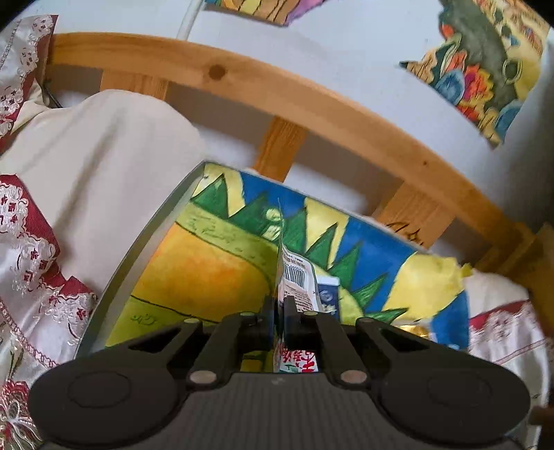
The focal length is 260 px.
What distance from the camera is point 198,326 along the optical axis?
0.086m

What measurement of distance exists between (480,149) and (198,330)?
0.482 m

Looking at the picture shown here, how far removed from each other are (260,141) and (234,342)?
0.913 ft

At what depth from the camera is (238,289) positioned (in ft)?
0.747

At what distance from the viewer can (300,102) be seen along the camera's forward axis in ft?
0.868

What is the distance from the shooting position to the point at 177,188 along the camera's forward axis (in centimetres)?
23.2

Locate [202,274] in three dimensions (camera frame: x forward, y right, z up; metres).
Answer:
(0.225, -0.070, -0.031)

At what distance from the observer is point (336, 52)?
10.77 inches

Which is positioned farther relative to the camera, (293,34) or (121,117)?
(293,34)

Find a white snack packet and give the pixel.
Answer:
(294,280)

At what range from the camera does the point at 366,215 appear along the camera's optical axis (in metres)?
0.366

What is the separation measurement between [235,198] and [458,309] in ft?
0.983

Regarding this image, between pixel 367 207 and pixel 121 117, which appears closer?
pixel 121 117

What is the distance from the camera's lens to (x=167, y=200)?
0.220 meters

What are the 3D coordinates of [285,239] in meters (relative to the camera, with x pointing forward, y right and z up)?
(0.271, 0.007, 0.001)

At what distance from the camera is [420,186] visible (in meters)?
0.308

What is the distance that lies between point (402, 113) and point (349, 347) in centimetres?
36.4

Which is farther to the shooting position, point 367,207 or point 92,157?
point 367,207
